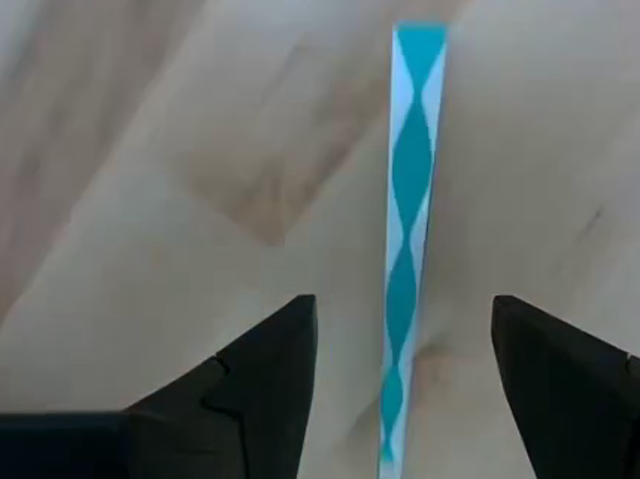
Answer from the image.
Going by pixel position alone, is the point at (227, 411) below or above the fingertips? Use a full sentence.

The point at (227, 411) appears below the fingertips in the image.

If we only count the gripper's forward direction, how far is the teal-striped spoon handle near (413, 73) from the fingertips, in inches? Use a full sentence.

Measured along the approach axis, the fingertips are short of the teal-striped spoon handle near (413, 73) by 0.6 inches.

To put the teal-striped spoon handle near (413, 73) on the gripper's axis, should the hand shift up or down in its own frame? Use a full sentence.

In the gripper's frame, pointing straight at the teal-striped spoon handle near (413, 73) requires the gripper to move up.

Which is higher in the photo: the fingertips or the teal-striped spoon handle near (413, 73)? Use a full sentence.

In the photo, the teal-striped spoon handle near (413, 73) appears higher than the fingertips.

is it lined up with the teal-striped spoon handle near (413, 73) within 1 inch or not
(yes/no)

No.

